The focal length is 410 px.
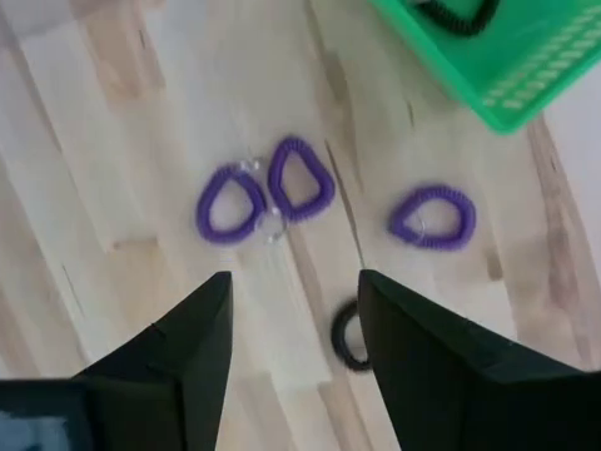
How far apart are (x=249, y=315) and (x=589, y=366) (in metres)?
0.238

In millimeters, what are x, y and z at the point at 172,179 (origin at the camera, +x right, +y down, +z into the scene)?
(-89, -32, 275)

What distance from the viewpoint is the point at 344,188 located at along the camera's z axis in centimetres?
27.5

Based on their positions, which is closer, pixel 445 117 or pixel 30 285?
pixel 445 117

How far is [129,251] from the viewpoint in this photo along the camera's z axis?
0.286 meters

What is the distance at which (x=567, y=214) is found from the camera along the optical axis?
0.277 meters

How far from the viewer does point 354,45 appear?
0.841ft

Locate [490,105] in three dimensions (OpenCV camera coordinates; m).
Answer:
(0.107, -0.068, 0.239)

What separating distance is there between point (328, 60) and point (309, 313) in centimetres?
17.1

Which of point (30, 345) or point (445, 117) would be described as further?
point (30, 345)

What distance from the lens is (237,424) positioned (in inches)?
12.37

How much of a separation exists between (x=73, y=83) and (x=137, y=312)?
0.168 m

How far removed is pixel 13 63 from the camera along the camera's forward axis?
259 millimetres

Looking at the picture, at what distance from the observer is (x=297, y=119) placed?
0.873ft

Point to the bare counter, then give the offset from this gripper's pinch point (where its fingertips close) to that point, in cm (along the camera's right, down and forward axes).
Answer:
(30, 188), offset (-19.6, -4.5, 16.7)

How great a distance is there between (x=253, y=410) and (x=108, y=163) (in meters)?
0.213

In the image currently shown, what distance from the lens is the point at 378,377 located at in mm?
95

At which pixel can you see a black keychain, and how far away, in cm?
(348,337), 29.7 cm

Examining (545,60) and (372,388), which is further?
(372,388)
